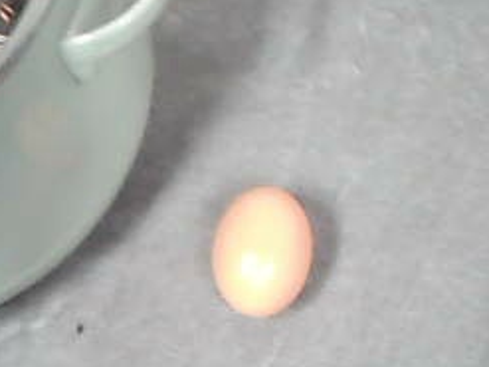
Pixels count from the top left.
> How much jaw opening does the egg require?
4.2 cm or so.
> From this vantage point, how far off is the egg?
Approximately 37.4 cm.
